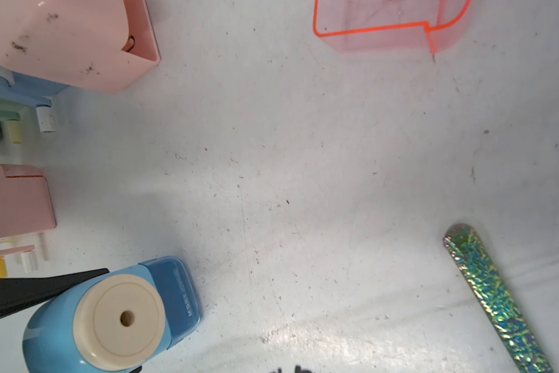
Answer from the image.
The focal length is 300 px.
how far is it the blue sharpener at (59, 343) to the table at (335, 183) Answer: Approx. 15.5 cm.
Estimate the camera's range to the table. Answer: Approx. 16.6 cm.
The blue sharpener — depth? Answer: Approx. 14.2 cm.
How broad is the blue sharpener? Answer: Approx. 4.7 cm.
